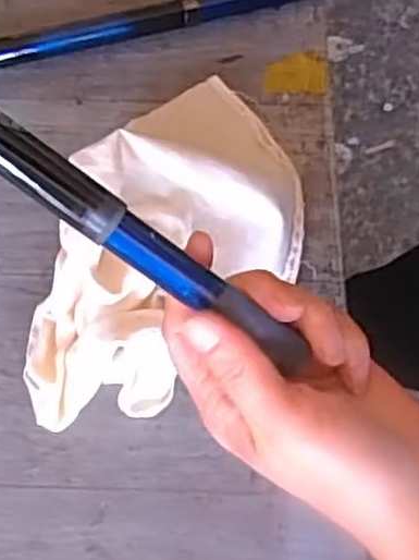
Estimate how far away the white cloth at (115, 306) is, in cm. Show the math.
Opposite edges: (23, 380), (273, 135)
True size ≈ 20.9 cm
Apparent size = √((273 − 23)² + (380 − 135)²) = 350 px
Focal length ≈ 760 px
Depth = focal length × true size / apparent size = 760 × 20.9 / 350 = 45.4 cm
